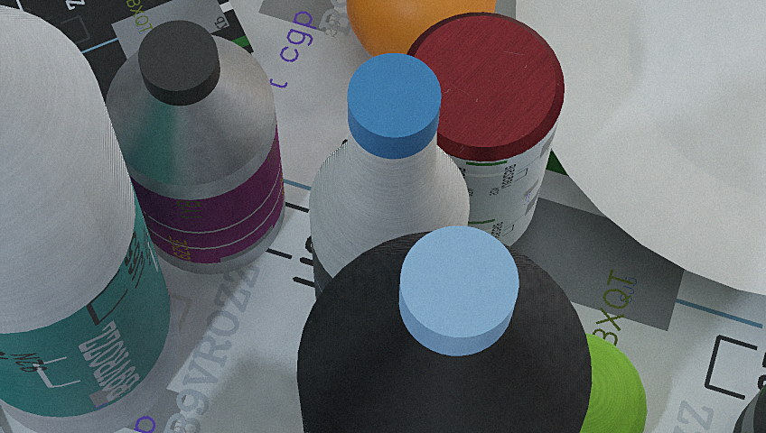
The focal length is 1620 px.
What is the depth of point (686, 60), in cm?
77.7
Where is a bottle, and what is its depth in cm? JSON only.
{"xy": [443, 343], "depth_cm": 40.9}
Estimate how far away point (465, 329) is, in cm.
40.4
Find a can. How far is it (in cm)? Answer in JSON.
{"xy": [495, 113], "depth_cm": 63.5}
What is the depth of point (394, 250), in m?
0.476
